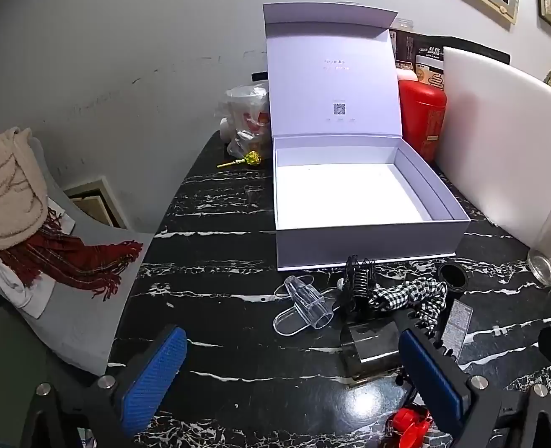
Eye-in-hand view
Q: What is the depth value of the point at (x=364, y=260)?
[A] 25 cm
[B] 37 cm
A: A
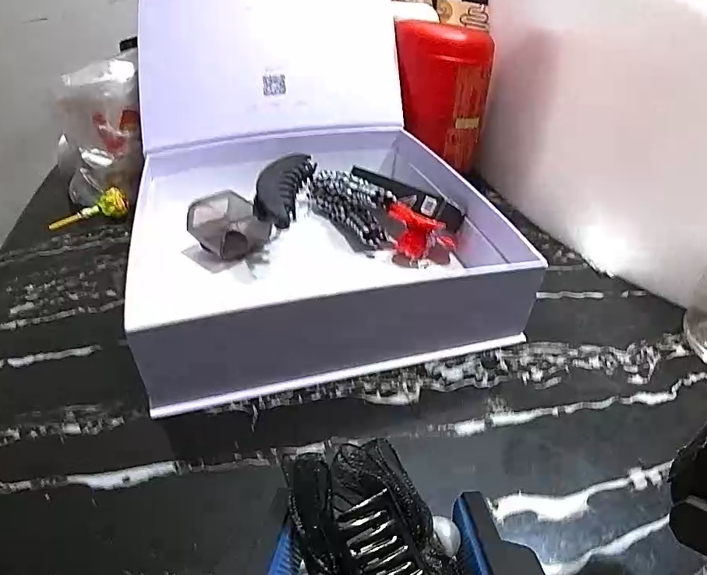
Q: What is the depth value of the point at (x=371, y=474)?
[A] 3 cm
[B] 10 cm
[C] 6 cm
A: B
